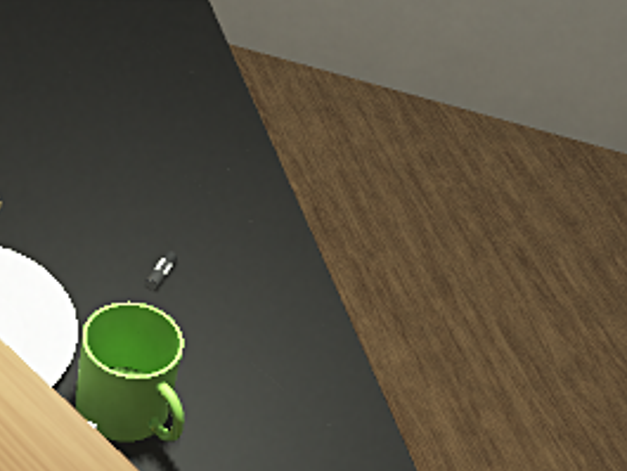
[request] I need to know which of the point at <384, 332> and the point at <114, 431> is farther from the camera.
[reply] That would be the point at <384, 332>.
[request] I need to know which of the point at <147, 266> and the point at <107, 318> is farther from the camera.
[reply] That would be the point at <147, 266>.
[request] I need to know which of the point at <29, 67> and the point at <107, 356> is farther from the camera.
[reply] That would be the point at <29, 67>.
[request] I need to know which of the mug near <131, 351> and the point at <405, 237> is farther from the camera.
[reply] That would be the point at <405, 237>.
